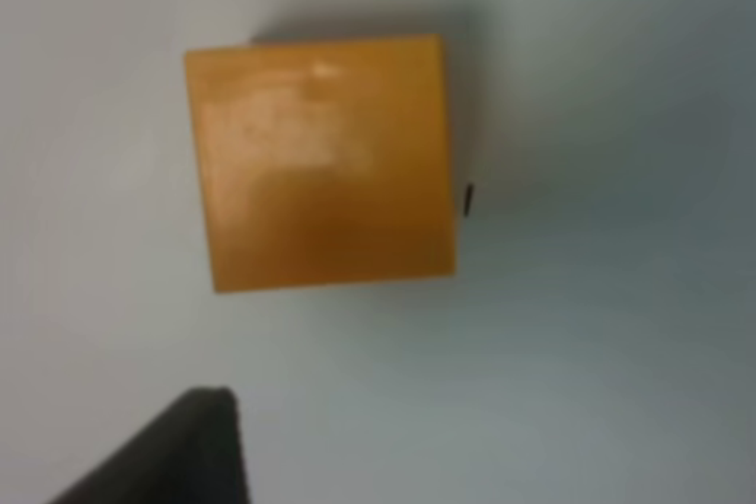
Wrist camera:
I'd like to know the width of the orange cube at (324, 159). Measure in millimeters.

~41 mm.

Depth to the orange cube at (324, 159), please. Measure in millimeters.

~145 mm.

